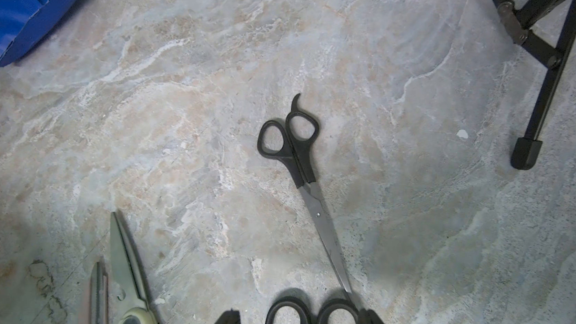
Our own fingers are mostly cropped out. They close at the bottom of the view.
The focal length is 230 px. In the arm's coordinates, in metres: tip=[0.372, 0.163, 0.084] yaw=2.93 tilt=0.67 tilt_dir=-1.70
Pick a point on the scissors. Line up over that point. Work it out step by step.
Scissors: at (292, 155)
Where the gripper would land: (301, 286)
Gap right in the picture ≈ -0.007 m
Gap up in the picture ≈ 0.097 m
Picture right, in the arm's axes = (cos(yaw), sin(yaw)) = (cos(2.93), sin(2.93)) = (-0.978, 0.210)
Picture up, in the arm's axes = (-sin(yaw), cos(yaw)) = (-0.210, -0.978)
Move = gap right × picture right + gap up × picture up = -0.007 × (-0.978, 0.210) + 0.097 × (-0.210, -0.978) = (-0.014, -0.096) m
Target = tip + move = (0.372, 0.163) + (-0.014, -0.096) = (0.358, 0.067) m
Length of the move = √((-0.014)² + (-0.096)²) = 0.097 m
Lined up to begin with (within 0.02 m)? 0.097 ≥ 0.02, so no
